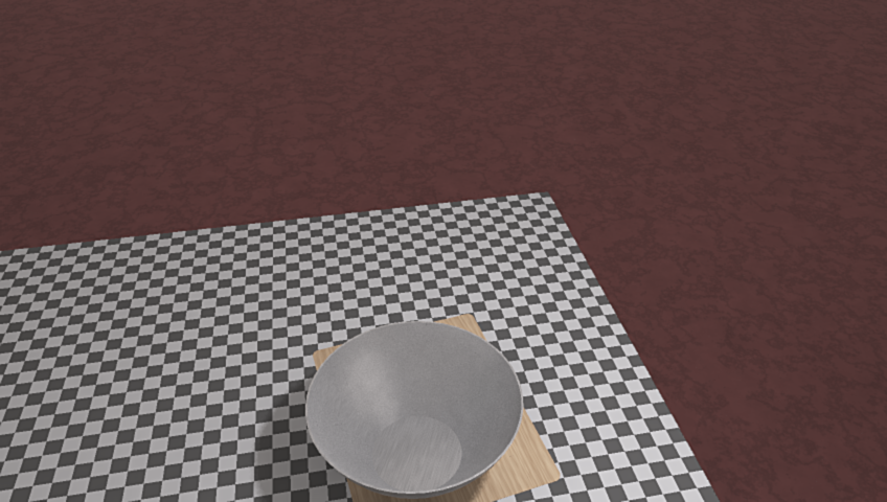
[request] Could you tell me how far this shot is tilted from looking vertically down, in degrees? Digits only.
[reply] 52
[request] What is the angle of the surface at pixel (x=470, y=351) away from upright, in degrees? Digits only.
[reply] 27
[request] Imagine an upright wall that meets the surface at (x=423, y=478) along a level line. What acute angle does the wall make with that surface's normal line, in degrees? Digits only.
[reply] 0
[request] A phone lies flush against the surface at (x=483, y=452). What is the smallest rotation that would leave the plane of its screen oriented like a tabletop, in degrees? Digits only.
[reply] 55
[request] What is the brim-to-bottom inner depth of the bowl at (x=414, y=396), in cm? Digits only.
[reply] 10.5
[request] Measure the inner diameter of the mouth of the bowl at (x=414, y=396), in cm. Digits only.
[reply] 24.2
